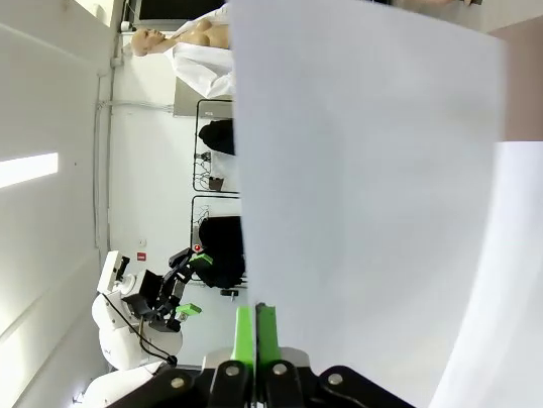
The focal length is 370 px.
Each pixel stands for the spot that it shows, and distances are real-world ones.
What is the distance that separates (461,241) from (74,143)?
387.1 cm

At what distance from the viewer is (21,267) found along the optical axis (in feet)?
7.904

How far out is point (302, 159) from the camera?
14.1 cm

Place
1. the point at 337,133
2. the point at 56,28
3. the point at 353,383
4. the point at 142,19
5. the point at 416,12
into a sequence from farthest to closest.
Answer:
the point at 142,19 > the point at 56,28 > the point at 416,12 > the point at 337,133 > the point at 353,383

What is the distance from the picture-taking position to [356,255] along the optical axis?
0.541 feet

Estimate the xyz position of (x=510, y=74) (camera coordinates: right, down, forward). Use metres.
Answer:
(0.180, -0.099, 0.221)

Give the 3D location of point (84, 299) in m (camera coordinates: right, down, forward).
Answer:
(-2.150, 1.088, 3.709)

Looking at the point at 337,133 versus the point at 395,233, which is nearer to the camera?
the point at 337,133

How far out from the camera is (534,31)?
0.187 metres

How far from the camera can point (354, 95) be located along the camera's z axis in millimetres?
147

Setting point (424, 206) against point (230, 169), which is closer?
point (424, 206)

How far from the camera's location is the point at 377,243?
16.7cm

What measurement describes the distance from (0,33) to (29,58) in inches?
18.41

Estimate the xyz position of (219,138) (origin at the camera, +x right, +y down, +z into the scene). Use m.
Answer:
(-0.546, -0.692, 3.797)

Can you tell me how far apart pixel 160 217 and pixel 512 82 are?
4519mm

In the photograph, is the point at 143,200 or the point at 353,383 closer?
the point at 353,383

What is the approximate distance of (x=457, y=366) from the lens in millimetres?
259

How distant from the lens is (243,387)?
3.53 inches

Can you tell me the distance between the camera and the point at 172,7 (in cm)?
403.4

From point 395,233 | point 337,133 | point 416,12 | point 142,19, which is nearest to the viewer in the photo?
point 337,133

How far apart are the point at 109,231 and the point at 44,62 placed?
253.2 centimetres

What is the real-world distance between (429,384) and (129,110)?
457.2cm

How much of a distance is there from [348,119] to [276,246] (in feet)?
0.200
